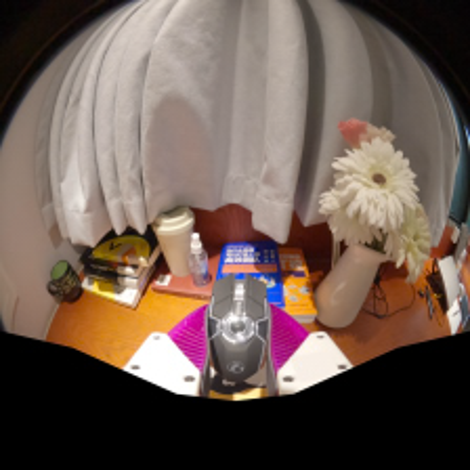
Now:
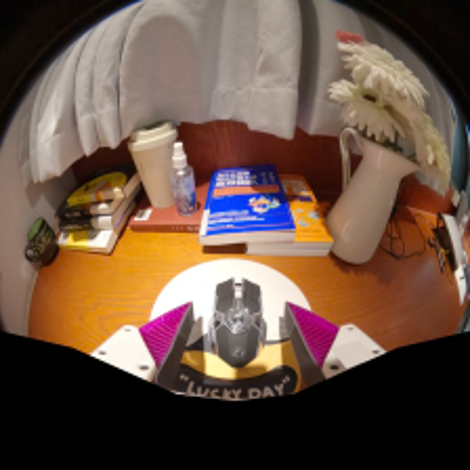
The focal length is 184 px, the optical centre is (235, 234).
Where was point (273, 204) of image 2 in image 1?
[270, 284]
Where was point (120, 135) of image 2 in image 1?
[147, 221]
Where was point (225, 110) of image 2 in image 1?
[235, 195]
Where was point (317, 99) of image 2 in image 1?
[313, 195]
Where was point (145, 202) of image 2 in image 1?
[165, 268]
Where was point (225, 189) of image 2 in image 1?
[233, 266]
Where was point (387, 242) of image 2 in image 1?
[370, 304]
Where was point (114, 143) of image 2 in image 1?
[142, 229]
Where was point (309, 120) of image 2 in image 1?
[305, 214]
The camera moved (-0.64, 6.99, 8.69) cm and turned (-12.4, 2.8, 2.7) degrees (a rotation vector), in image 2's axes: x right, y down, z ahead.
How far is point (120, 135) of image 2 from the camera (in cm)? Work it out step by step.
Match in image 1: (147, 221)
Lens distortion: too large to triangulate
Depth ≈ 20.6 cm
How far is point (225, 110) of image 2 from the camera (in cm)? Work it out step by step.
Match in image 1: (235, 195)
Lens distortion: too large to triangulate
Depth ≈ 29.8 cm
